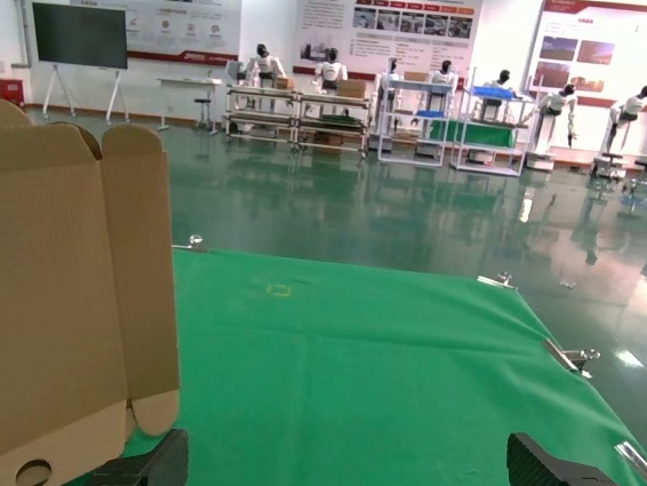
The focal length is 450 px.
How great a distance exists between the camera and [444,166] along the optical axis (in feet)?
18.711

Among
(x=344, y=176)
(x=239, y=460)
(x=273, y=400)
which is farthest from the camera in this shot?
(x=344, y=176)

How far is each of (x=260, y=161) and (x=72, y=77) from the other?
2.974 meters

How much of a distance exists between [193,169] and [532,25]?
4.521 m

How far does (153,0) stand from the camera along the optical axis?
5639 millimetres

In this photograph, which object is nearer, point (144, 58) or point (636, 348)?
point (636, 348)

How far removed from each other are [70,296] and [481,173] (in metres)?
5.822

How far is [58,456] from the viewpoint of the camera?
14.12 inches

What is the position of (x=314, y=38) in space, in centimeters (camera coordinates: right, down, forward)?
(-11.1, -264.1, 580.4)

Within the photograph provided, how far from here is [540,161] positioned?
5862 mm

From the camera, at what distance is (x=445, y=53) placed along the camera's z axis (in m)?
5.787

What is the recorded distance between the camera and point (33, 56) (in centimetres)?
562.1

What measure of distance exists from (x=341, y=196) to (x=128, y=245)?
13.159 feet

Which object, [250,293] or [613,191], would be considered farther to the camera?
[613,191]

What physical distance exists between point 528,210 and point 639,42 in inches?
119.26

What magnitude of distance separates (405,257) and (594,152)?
14.088ft

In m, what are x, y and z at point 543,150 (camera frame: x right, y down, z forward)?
(2.848, -1.199, 5.799)

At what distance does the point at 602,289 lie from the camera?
3.040 m

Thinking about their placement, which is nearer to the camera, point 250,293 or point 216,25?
point 250,293

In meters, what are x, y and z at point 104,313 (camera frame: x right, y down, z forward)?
(-0.169, 0.055, 0.342)

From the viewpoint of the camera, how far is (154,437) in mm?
407

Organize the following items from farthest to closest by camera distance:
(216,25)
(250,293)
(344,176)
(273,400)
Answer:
(216,25) > (344,176) > (250,293) > (273,400)

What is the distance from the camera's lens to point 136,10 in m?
5.671
